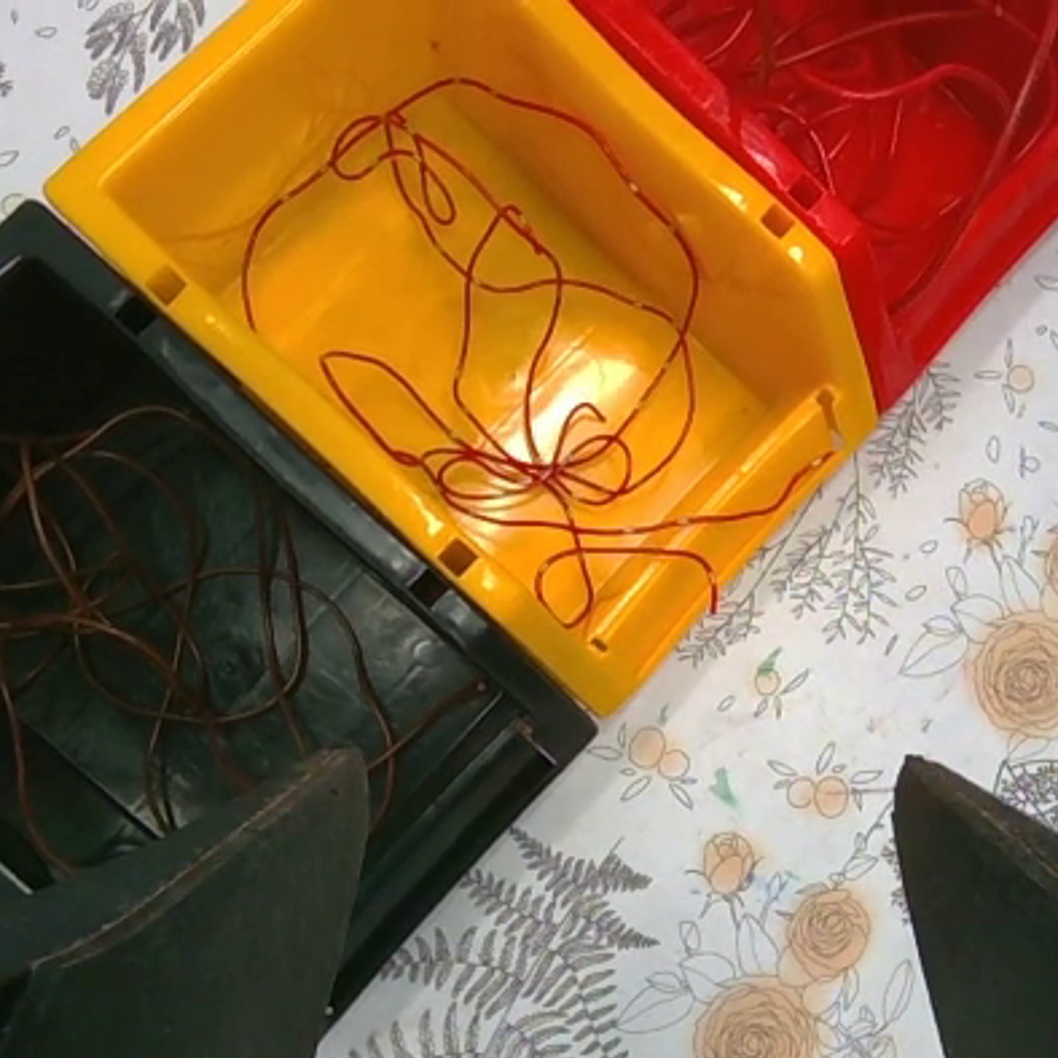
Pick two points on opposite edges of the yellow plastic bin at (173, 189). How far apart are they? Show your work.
Actual size: about 11.8 cm
Edge pixels: (319, 459), (659, 100)
Apparent size = sqrt((659 - 319)^2 + (459 - 100)^2) = 494 px
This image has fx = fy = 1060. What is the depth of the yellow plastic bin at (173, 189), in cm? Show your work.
Depth = focal length * actual size / apparent size = 1060 * 11.8 / 494 = 25.3 cm
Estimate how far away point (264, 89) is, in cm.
25.0
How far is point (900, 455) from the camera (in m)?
0.340
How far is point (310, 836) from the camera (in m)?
0.125
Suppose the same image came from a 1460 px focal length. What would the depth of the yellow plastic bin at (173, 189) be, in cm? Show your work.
Depth = focal length * actual size / apparent size = 1460 * 11.8 / 494 = 34.9 cm
